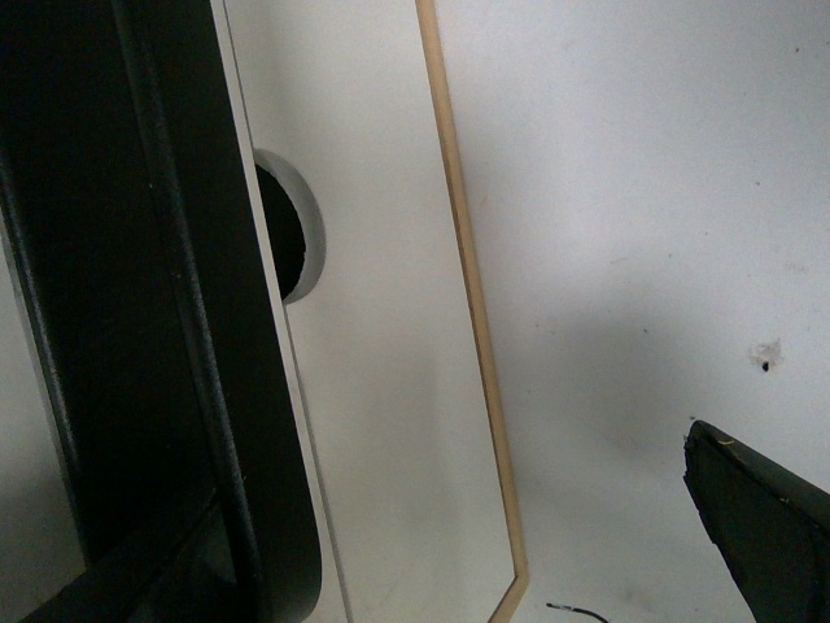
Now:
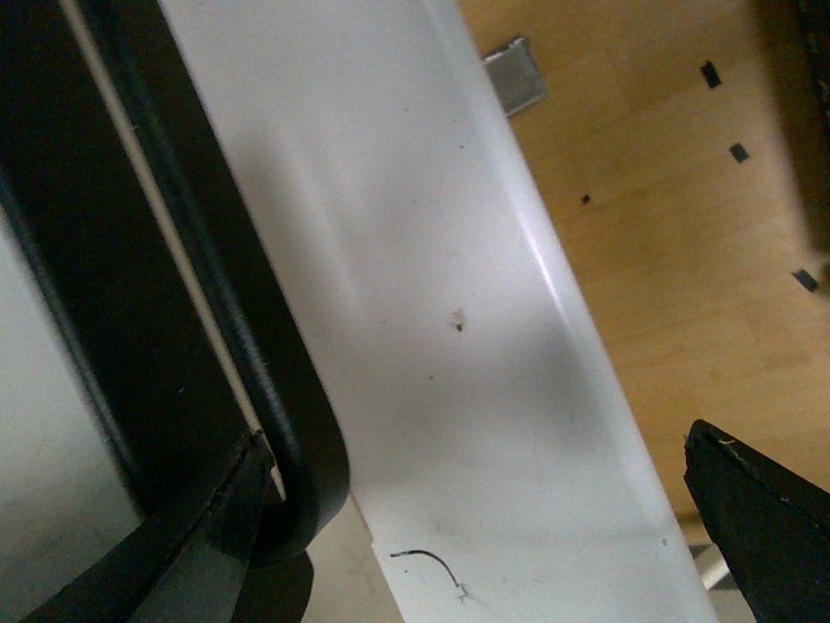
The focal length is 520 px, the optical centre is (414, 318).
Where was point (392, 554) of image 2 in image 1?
[549, 604]
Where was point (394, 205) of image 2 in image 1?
[721, 185]
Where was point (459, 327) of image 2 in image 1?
[766, 366]
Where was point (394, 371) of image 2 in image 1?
[638, 398]
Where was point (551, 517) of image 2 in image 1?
out of view
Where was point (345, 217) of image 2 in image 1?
[634, 186]
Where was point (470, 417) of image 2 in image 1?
hidden
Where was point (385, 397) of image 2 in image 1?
[612, 425]
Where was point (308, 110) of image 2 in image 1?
[624, 33]
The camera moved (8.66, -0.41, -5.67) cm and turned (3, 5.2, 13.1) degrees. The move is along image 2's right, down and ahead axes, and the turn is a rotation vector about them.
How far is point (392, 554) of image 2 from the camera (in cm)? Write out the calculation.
In image 1: (549, 604)
Lens distortion: small
With the camera's turn undone = (549, 604) rotated by (-3, -5.2, -13.1) degrees = (567, 599)
Parallax in x = 567 - 392 = 175 px
Pixels from centre = 567 - 414 = 153 px
Depth = (focal length · move right - pixels from centre · move ahead) / parallax = (520 · 8.66 - 153 · (-5.67)) / 175 = (4503.2 - (-867.51)) / 175 = 5370.71 / 175 = 30.7 cm
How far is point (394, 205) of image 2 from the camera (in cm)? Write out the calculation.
In image 1: (721, 185)
Lens distortion: small
With the camera's turn undone = (721, 185) rotated by (-3, -5.2, -13.1) degrees = (625, 162)
Parallax in x = 625 - 394 = 231 px
Pixels from centre = 625 - 414 = 211 px
Depth = (focal length · move right - pixels from centre · move ahead) / parallax = (520 · 8.66 - 211 · (-5.67)) / 231 = (4503.2 - (-1196.37)) / 231 = 5699.57 / 231 = 24.7 cm
